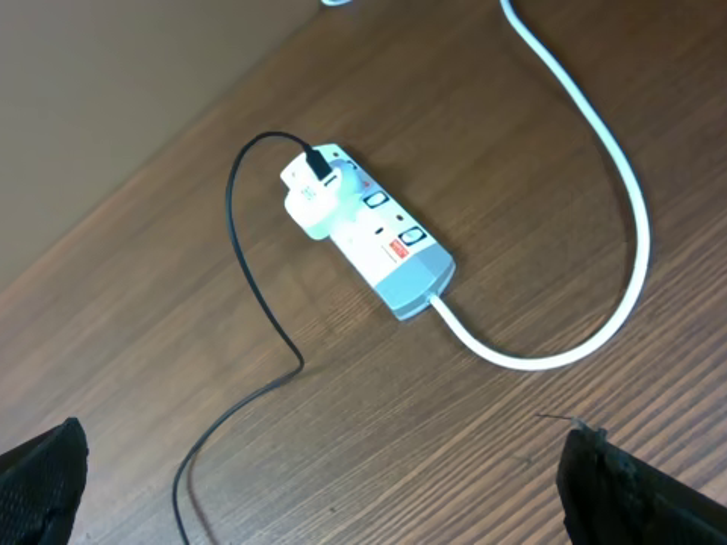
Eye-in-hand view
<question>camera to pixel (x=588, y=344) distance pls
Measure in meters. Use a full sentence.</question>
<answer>Pixel (x=588, y=344) appears at a camera distance of 0.352 m.</answer>
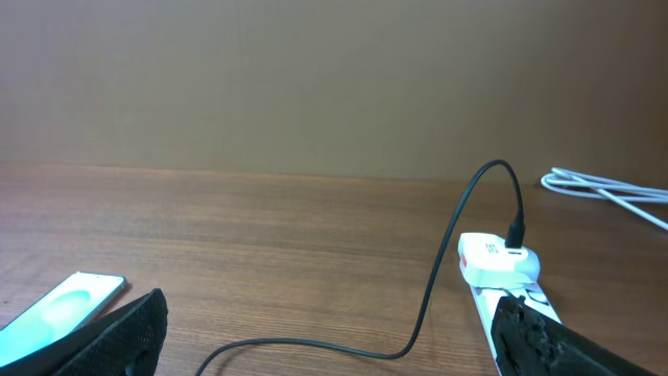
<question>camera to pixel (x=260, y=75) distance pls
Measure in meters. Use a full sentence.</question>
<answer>Pixel (x=260, y=75) appears at a camera distance of 0.582 m.</answer>
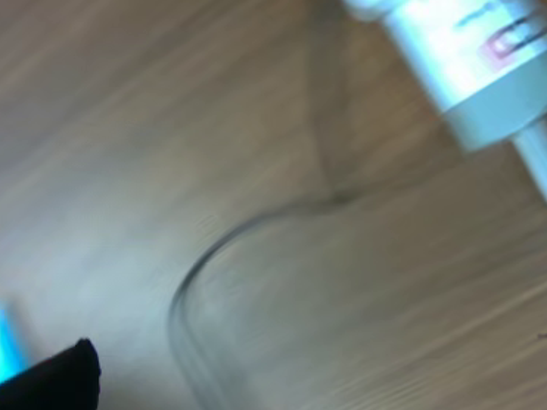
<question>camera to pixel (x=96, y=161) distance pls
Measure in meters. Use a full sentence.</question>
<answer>Pixel (x=96, y=161) appears at a camera distance of 0.375 m.</answer>
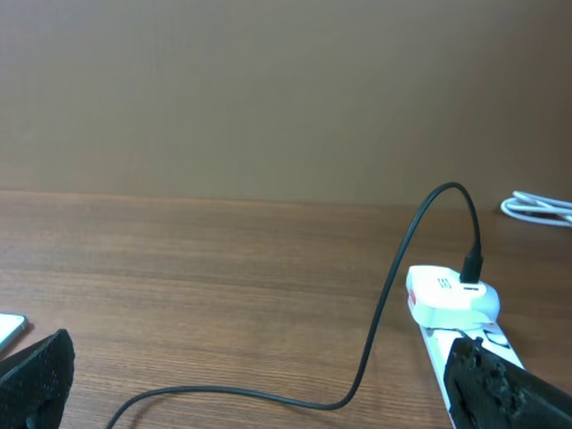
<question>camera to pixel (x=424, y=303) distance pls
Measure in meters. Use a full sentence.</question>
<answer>Pixel (x=424, y=303) appears at a camera distance of 0.339 m.</answer>
